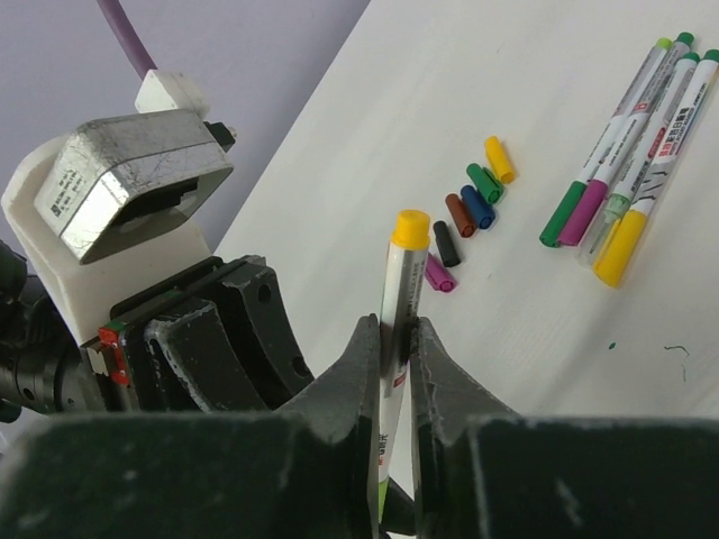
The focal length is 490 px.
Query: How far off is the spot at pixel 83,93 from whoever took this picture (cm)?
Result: It's roughly 63.2 cm from the lens.
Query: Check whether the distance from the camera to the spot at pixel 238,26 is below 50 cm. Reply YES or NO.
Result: NO
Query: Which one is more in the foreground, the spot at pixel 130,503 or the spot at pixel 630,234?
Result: Should be the spot at pixel 130,503.
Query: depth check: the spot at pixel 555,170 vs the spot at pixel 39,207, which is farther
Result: The spot at pixel 555,170 sits farther back.
